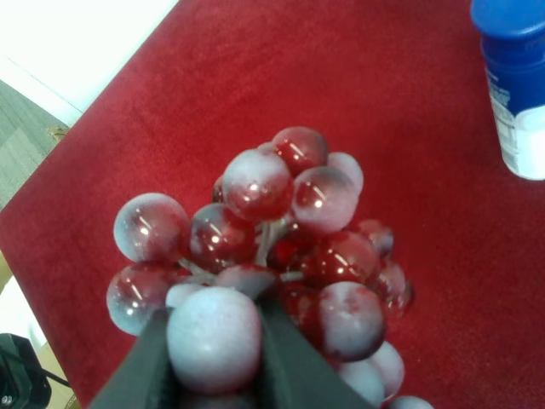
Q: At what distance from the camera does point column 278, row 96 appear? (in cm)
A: 56.3
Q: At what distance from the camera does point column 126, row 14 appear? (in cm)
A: 70.6
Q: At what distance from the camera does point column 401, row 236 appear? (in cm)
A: 43.4
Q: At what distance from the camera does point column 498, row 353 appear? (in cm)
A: 36.6
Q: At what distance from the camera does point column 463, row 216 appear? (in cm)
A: 41.5
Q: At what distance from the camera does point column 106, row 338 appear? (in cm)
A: 54.2
